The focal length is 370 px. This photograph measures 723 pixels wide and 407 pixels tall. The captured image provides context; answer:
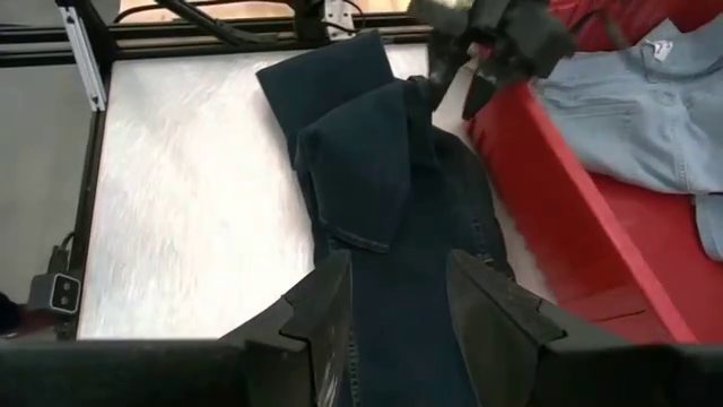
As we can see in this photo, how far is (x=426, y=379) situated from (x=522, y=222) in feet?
0.890

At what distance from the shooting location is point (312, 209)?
53.9cm

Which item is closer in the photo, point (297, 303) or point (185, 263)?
point (297, 303)

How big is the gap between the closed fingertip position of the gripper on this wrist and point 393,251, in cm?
40.4

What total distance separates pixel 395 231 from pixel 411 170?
3.89 inches

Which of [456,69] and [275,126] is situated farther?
[275,126]

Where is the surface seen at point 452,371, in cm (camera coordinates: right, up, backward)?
(10.8, -20.4, -44.8)

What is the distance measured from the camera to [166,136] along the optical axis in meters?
0.591

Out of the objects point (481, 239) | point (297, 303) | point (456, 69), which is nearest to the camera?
point (297, 303)

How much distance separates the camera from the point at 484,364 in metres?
0.078

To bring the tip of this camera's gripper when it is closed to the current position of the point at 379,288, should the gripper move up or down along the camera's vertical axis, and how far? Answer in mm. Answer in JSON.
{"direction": "down", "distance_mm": 92}

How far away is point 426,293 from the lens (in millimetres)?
490

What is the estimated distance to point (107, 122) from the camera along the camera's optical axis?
1.943 ft

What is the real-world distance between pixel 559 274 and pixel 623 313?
0.106 meters

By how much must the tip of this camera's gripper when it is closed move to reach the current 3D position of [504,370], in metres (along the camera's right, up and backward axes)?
(0.016, -0.013, 0.040)

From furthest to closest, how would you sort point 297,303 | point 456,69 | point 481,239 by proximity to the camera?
point 481,239 → point 456,69 → point 297,303

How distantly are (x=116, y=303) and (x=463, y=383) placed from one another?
458mm

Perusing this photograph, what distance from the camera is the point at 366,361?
45.2cm

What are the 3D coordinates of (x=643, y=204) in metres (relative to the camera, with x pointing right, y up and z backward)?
(0.449, 0.003, -0.582)

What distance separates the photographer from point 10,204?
0.519 metres

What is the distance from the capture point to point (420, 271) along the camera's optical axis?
0.501m

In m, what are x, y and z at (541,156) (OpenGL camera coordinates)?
(0.222, 0.062, -0.455)

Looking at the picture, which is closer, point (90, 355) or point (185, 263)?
point (90, 355)

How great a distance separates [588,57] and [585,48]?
1.7 cm

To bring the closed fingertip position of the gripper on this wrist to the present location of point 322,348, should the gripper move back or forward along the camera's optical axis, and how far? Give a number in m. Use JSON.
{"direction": "back", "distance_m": 0.043}

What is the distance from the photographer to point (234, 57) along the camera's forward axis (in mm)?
679

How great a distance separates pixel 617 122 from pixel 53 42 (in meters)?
0.970
